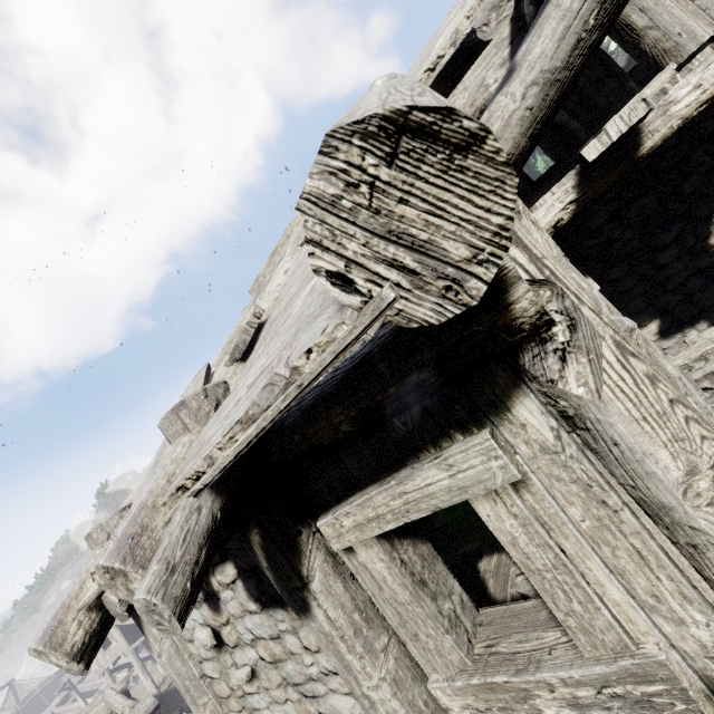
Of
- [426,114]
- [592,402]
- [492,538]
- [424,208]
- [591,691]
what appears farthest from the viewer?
[492,538]

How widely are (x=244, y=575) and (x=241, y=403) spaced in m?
2.00

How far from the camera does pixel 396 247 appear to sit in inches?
37.2

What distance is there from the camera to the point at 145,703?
1154 centimetres

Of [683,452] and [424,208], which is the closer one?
[424,208]

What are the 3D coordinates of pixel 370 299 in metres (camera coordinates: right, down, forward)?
(0.04, -0.17, 1.04)

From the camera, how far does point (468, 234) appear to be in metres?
0.90

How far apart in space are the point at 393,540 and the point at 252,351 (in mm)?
1740

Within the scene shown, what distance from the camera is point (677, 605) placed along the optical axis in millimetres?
1526

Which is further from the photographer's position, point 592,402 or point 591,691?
point 591,691

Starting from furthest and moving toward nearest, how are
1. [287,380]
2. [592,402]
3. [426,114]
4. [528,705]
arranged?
[528,705] → [592,402] → [287,380] → [426,114]

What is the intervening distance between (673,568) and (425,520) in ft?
18.8

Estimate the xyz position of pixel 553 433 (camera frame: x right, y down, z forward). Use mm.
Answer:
(867, 336, 1571)

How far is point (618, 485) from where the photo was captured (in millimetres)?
1502

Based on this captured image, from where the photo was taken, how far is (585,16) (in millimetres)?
2768

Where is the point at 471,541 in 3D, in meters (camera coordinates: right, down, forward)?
(1.63, 2.63, 5.08)

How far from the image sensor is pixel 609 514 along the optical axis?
155cm

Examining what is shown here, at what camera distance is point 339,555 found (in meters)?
2.46

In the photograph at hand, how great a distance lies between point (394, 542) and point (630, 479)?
4.62ft

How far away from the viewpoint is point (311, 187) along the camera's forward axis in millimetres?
902

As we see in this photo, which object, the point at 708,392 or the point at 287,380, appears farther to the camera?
the point at 708,392

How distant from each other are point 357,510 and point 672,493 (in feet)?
4.82

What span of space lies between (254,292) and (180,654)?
625 centimetres
